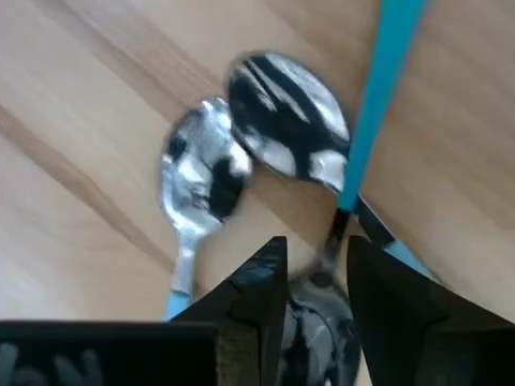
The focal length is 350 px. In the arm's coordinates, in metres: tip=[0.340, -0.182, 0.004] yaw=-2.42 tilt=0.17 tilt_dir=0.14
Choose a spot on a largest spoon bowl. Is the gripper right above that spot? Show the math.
Largest spoon bowl: pixel (287, 113)
Spot straight below the gripper: (317, 248)
Gap right in the picture: about -0.008 m
Gap up in the picture: about 0.043 m
Picture right, in the arm's axes = (cos(yaw), sin(yaw)) = (cos(-2.42), sin(-2.42)) = (-0.751, -0.661)
Picture up, in the arm's axes = (-sin(yaw), cos(yaw)) = (0.661, -0.751)
Move = gap right * picture right + gap up * picture up = -0.008 * (-0.751, -0.661) + 0.043 * (0.661, -0.751) = (0.034, -0.027) m
Goal = tip + move = (0.340, -0.182) + (0.034, -0.027) = (0.374, -0.209) m
Distance to move = sqrt(0.034^2 + (-0.027)^2) = 0.043 m
Lined up (within 0.02 m)? 0.043 >= 0.02, so no
